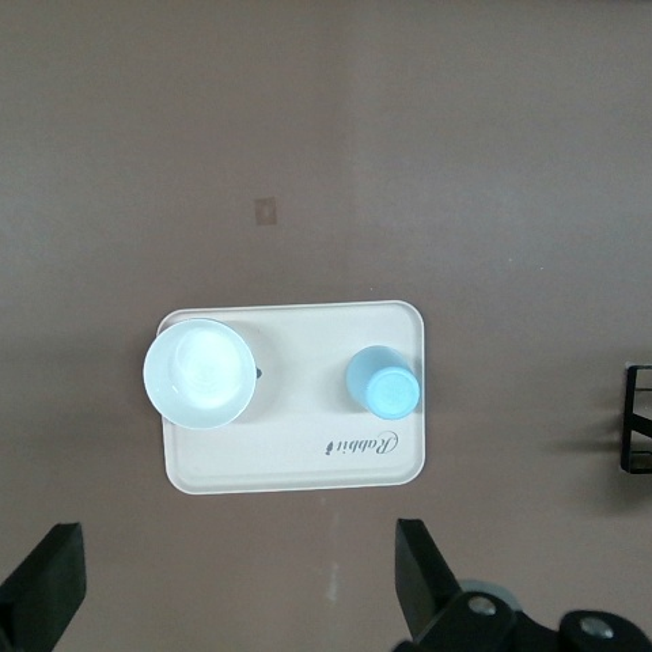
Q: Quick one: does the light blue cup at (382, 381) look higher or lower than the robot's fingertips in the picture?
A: higher
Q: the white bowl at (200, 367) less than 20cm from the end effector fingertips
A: no
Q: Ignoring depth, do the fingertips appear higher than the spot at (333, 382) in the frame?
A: no
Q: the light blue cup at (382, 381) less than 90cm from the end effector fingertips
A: yes
